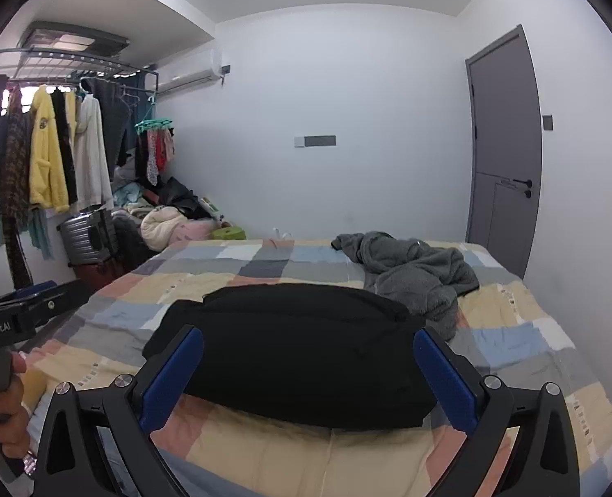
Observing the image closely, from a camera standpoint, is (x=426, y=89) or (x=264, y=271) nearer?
(x=264, y=271)

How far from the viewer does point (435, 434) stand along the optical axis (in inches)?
12.29

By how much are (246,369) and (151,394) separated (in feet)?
1.06

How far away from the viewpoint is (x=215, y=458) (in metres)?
0.30

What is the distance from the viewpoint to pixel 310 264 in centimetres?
100.5

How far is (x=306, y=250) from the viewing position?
1153 millimetres

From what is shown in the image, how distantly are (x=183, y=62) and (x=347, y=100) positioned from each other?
1474 millimetres

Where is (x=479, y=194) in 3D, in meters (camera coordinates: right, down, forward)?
(1.441, -0.460, 1.704)

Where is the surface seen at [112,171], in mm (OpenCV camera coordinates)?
(-1197, -488, 1171)

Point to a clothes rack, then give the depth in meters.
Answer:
(153, 82), 1.550 meters

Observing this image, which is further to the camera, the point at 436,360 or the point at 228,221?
the point at 228,221

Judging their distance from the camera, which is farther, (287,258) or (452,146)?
(452,146)

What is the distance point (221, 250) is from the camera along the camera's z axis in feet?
3.88

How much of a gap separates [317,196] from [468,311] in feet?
5.20

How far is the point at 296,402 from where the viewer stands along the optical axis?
329 millimetres

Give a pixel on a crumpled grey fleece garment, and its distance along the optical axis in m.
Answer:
(414, 276), 0.683 m

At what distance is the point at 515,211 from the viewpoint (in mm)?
1216

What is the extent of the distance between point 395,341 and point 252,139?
1.97 m

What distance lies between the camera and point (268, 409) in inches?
13.64
